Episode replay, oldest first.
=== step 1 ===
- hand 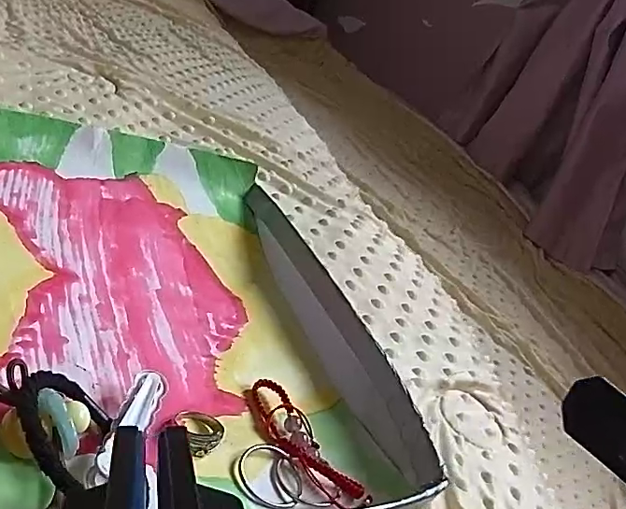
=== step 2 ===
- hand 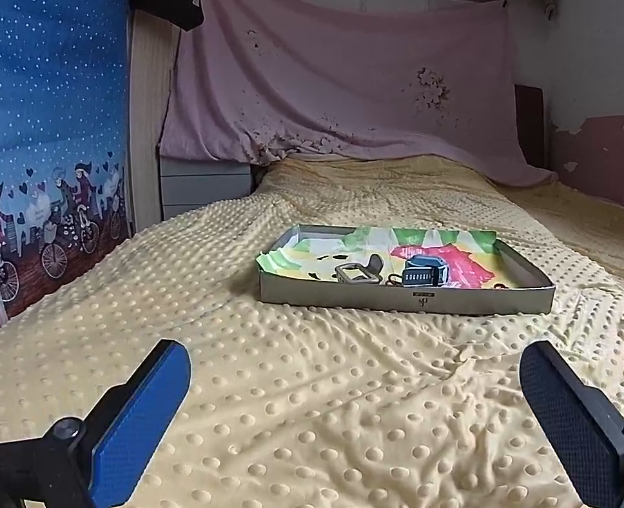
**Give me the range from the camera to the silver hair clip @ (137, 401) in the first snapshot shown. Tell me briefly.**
Somewhere near 7.8 in.

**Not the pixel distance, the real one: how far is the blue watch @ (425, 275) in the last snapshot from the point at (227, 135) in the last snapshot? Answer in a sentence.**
I'd say 53.6 in.

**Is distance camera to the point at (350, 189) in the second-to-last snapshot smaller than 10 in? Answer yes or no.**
No.

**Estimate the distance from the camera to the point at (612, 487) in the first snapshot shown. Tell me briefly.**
Around 19.6 in.

